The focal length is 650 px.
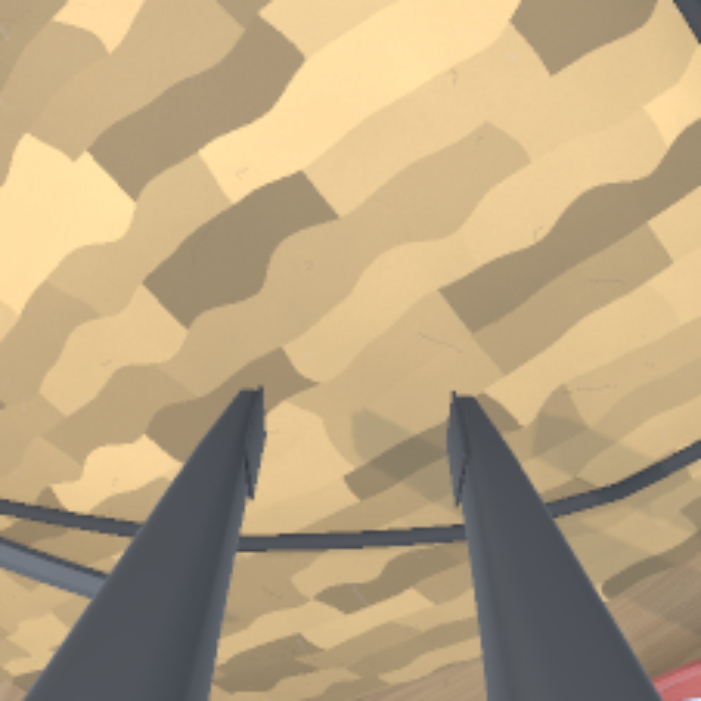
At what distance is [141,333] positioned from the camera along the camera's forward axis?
0.131m

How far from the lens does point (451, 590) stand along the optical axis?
0.180 m

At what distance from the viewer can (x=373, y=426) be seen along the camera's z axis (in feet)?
0.473

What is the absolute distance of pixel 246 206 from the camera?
115 mm

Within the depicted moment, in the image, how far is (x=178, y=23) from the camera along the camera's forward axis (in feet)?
0.316

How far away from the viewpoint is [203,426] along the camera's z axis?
5.71 inches

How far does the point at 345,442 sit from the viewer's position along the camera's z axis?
147 millimetres

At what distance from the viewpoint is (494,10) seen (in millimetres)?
95

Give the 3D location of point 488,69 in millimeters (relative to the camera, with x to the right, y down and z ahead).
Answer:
(23, -47, 100)

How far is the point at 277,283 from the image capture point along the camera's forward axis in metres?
0.124
